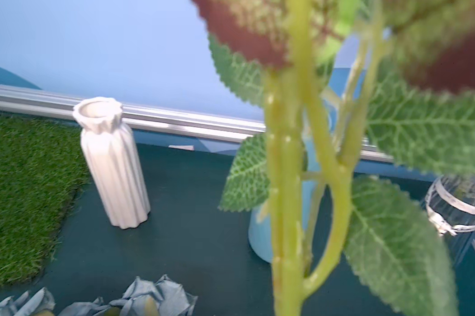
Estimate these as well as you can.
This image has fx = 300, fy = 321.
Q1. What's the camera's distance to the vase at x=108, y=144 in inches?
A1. The camera is 14in from the vase at x=108, y=144.

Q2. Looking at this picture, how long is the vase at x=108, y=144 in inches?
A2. That's around 7in.

